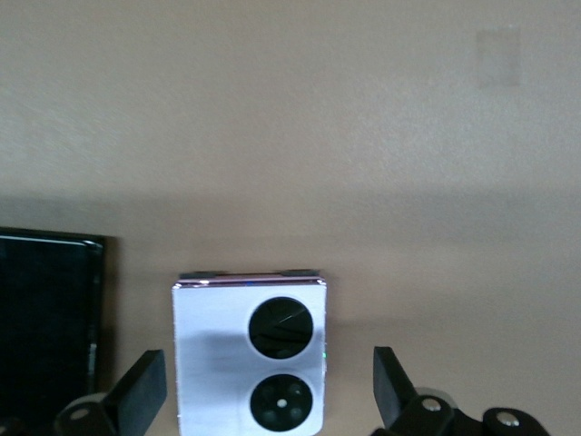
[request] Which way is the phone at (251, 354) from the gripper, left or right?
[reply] Confirmed: left.
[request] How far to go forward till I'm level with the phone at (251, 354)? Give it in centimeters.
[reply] Close to 0.8 cm.
